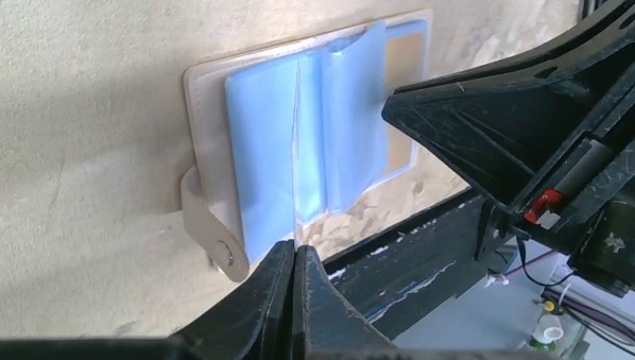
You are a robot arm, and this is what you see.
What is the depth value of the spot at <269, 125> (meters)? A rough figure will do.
0.20 meters.
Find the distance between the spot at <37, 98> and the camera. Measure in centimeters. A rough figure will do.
14 centimeters.
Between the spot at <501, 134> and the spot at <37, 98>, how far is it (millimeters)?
184 millimeters.
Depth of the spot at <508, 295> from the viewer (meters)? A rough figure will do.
0.64 meters.
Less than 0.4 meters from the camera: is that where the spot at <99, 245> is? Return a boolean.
True
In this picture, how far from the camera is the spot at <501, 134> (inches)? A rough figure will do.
8 inches.
